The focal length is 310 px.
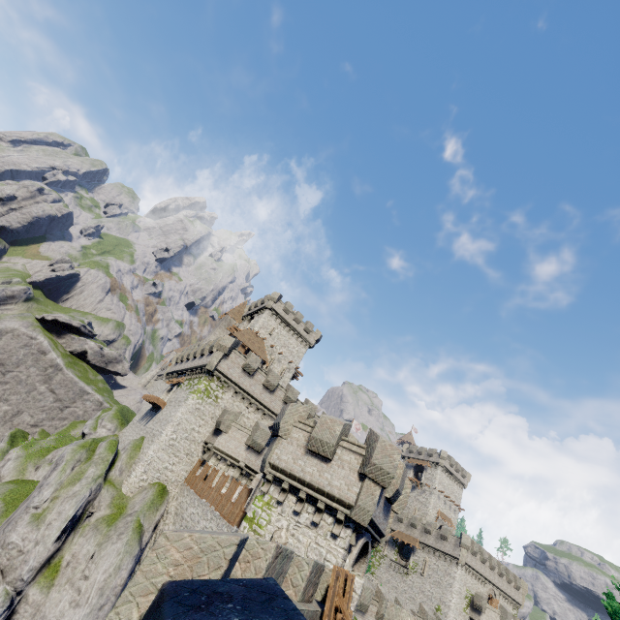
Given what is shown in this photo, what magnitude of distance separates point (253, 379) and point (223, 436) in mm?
6694

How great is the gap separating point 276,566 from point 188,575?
10.8ft

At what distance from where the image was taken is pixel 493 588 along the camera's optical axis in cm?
5144

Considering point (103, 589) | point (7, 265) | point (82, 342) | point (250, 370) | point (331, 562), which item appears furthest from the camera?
point (7, 265)

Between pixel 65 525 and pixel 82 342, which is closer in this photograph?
pixel 65 525

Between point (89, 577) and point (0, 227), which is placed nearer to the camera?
point (89, 577)

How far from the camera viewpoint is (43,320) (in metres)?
57.3

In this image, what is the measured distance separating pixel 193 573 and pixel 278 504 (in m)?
11.1

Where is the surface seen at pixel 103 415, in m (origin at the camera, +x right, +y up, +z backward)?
(-30.75, -15.63, -46.09)

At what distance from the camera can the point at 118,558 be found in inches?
790

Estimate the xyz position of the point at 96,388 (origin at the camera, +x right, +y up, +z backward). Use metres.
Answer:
(-38.44, -14.21, -55.78)

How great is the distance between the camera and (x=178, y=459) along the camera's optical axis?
27.5 metres

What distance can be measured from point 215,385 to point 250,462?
26.8 feet

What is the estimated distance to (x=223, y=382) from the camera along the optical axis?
31281 millimetres

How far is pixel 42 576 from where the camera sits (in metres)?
18.5

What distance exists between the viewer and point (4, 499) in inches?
1030

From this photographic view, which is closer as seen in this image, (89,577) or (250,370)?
(89,577)

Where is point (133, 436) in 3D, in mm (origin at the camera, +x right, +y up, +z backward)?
(-19872, -14210, -34844)

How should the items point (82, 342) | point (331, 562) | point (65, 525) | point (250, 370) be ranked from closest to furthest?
point (331, 562) < point (65, 525) < point (250, 370) < point (82, 342)

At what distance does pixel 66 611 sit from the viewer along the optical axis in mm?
17703

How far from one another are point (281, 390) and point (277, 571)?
2720cm

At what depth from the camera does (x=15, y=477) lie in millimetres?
29750

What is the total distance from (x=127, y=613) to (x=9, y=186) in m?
111
